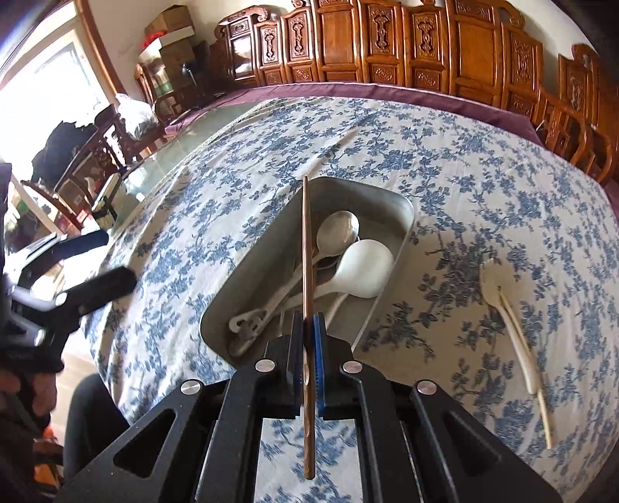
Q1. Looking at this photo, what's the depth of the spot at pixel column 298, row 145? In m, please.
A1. 0.41 m

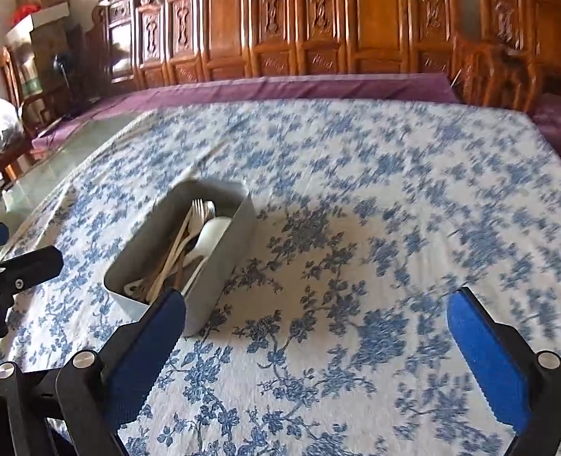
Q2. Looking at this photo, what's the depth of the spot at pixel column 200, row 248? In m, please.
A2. 0.39 m

